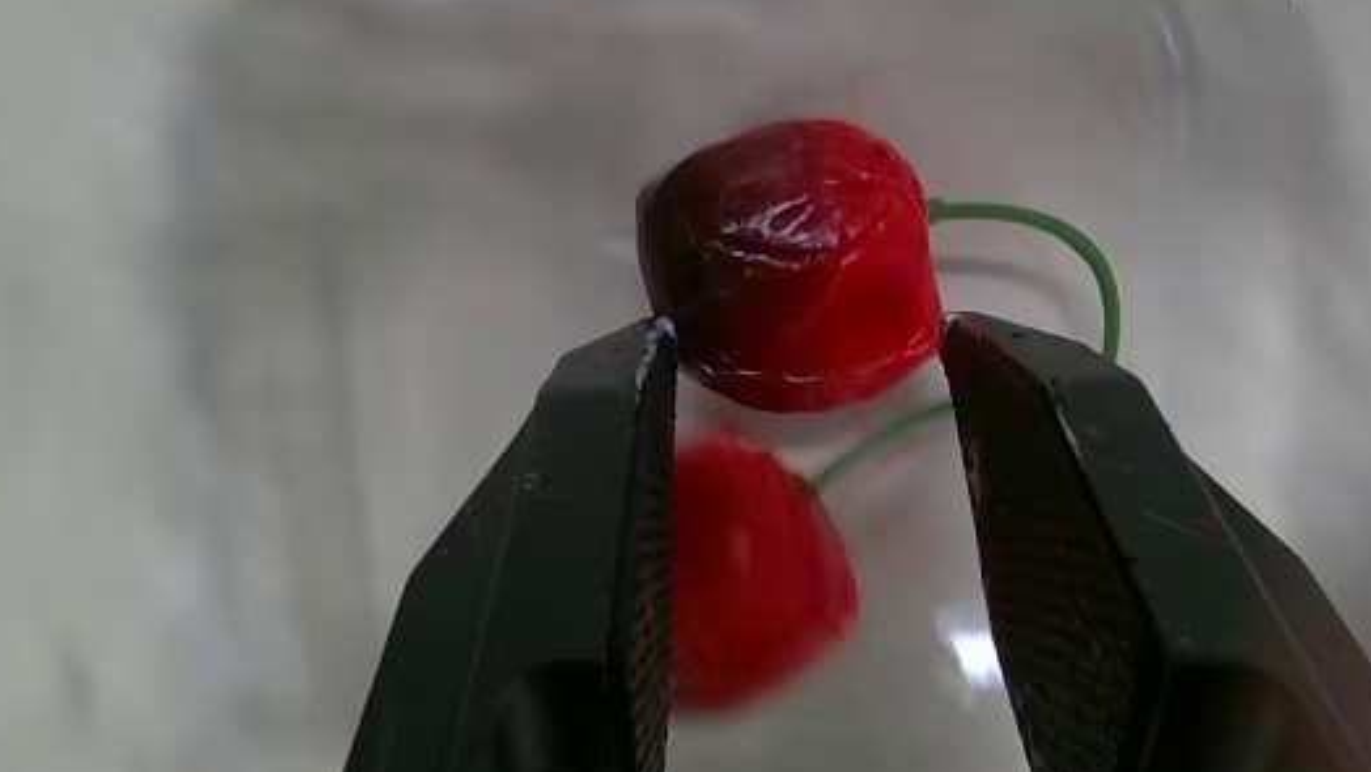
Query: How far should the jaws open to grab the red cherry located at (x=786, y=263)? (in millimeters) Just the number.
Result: 28
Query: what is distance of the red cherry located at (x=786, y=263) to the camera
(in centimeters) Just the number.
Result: 9.7
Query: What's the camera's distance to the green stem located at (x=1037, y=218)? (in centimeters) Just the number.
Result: 11.5
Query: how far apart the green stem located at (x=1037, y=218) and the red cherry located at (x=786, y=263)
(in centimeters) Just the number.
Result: 3.5
